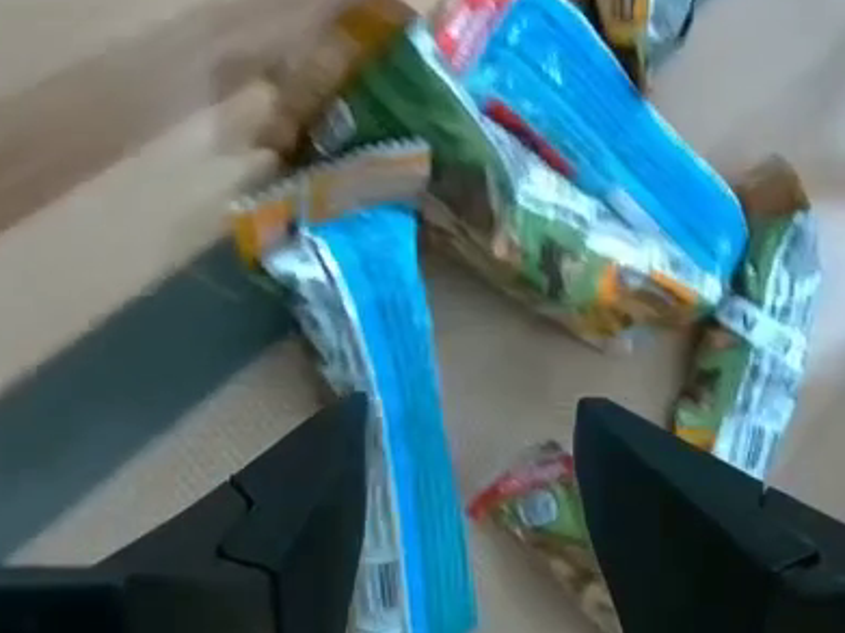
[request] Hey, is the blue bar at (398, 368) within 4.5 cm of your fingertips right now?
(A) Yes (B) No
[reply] A
